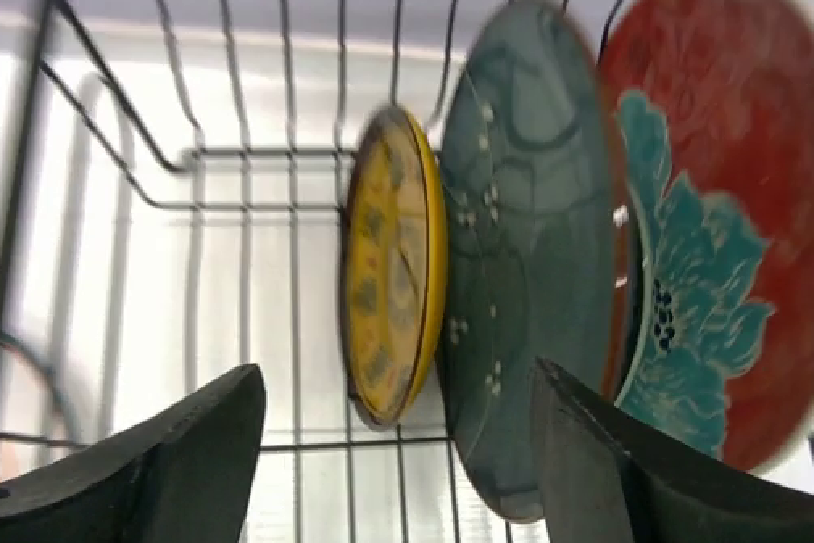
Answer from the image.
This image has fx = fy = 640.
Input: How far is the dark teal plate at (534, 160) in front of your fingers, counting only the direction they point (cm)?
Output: 10.0 centimeters
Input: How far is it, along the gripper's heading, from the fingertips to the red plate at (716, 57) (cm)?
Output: 14.3 centimeters
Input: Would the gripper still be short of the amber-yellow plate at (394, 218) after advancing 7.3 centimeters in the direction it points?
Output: yes
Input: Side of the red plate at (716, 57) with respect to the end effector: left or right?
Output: right
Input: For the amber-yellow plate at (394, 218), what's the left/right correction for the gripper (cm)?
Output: 0.4 centimeters to the left
